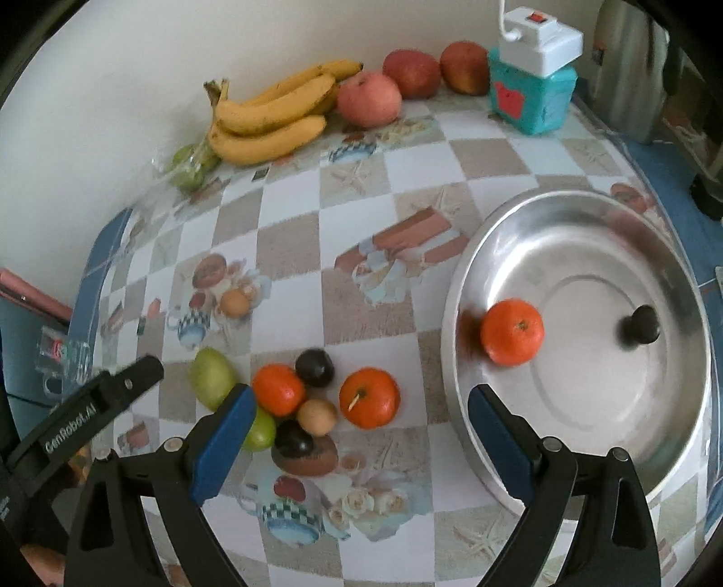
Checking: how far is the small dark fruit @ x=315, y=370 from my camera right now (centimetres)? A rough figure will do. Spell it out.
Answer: seventeen centimetres
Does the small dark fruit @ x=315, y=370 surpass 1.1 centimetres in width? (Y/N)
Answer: Y
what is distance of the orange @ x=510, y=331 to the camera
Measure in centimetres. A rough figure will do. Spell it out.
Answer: thirteen centimetres
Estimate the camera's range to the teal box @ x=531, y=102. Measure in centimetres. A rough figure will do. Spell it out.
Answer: seventeen centimetres
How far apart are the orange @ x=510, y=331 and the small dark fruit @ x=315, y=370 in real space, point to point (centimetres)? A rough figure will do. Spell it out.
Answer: twelve centimetres
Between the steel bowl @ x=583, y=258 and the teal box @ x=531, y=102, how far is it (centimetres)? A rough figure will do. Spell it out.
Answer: sixteen centimetres
